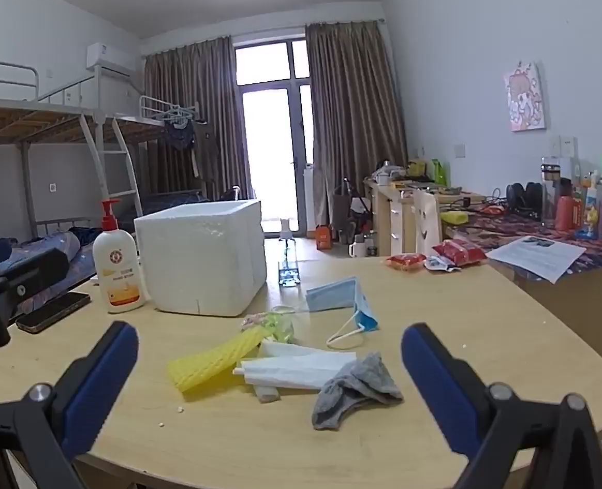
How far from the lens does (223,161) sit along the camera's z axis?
12.600 feet

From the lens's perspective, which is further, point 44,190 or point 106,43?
point 106,43

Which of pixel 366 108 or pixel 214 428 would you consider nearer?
pixel 214 428

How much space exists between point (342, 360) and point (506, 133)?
5.245 feet

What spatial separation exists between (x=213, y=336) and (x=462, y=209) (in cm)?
115.9

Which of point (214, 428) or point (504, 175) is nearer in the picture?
point (214, 428)

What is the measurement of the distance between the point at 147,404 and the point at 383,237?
260.8 cm

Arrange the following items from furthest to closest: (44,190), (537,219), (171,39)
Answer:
(171,39)
(44,190)
(537,219)

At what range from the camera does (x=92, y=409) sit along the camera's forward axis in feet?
0.22

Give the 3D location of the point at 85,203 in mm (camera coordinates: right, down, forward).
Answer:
(-2260, -426, 2771)

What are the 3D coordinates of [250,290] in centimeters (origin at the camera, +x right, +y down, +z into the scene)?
(-8.3, 7.6, 51.8)

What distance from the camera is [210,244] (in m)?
0.45

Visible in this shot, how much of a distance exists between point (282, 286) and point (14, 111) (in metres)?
1.75

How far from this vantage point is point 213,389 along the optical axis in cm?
30.9

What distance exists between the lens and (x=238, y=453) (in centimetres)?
22.4

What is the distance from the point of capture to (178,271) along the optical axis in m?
0.47

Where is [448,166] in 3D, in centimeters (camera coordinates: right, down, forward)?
(120.0, -60.9, 231.9)

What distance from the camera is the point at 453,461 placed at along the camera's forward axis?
7.50 inches

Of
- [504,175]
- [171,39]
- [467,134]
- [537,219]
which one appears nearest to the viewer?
[537,219]

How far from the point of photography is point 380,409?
0.27 m

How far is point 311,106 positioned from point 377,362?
12.510 feet

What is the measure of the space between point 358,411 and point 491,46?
1.85 m

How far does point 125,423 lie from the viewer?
24.2cm
